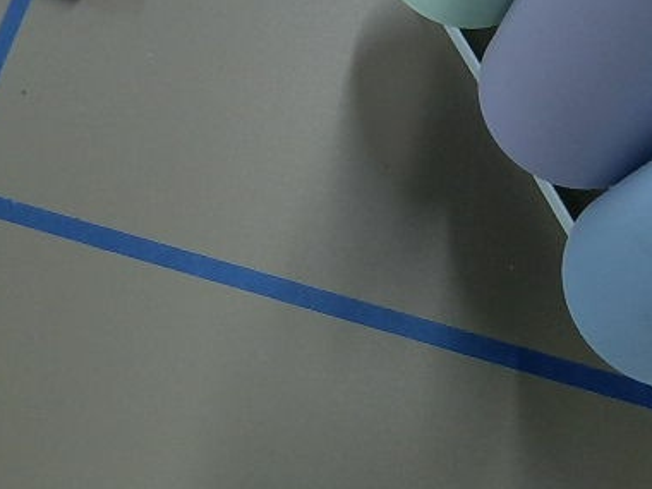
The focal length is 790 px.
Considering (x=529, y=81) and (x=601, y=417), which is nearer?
(x=529, y=81)

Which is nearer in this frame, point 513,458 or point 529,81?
point 529,81

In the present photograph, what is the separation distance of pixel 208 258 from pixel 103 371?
0.223 feet

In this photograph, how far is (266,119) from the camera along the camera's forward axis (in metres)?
0.373

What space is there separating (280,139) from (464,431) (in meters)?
0.155

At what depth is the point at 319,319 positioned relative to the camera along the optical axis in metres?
0.350

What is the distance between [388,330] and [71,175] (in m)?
0.166

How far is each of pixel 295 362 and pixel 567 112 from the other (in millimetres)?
163

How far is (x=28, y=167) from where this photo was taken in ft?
1.251

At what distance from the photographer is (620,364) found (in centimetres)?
26.4

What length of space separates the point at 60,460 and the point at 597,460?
231 millimetres

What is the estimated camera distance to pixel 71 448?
0.351m

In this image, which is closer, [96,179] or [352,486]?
[352,486]

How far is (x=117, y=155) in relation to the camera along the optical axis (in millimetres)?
377

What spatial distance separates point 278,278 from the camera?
356mm

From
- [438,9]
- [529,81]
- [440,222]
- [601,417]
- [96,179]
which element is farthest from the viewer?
[96,179]

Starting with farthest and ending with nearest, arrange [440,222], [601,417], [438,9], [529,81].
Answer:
[440,222] → [601,417] → [438,9] → [529,81]

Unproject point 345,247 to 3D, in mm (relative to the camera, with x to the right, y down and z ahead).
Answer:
(9, 2, 356)

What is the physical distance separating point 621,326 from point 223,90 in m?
0.217

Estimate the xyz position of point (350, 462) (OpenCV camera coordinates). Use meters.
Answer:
(0.011, 0.093, 0.336)

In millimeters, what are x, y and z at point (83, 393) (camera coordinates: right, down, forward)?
(-107, 66, 356)

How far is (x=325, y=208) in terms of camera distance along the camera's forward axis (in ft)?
1.183

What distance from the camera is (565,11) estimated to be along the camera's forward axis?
0.748 feet
